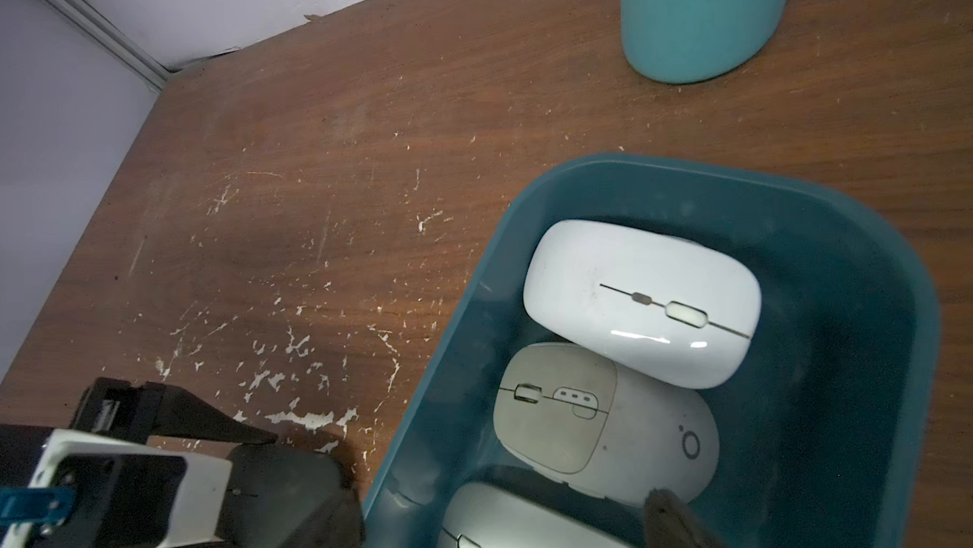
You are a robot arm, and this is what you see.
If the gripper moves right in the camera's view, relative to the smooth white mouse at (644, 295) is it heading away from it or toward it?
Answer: toward it
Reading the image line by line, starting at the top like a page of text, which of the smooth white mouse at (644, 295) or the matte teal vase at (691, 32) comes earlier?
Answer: the matte teal vase
